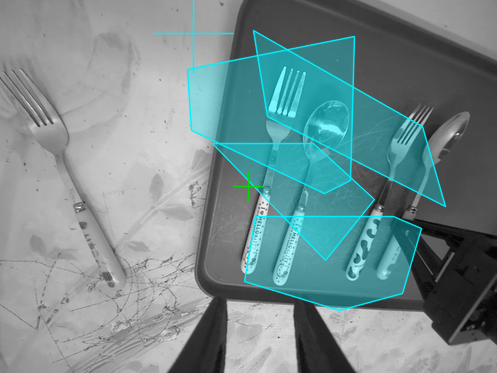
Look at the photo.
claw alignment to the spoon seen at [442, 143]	172 mm right, 24 mm up
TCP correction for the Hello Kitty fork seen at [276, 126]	13 mm right, 43 mm up
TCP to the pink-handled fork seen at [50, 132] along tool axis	106 mm
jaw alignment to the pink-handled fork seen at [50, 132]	161 mm left, 43 mm up
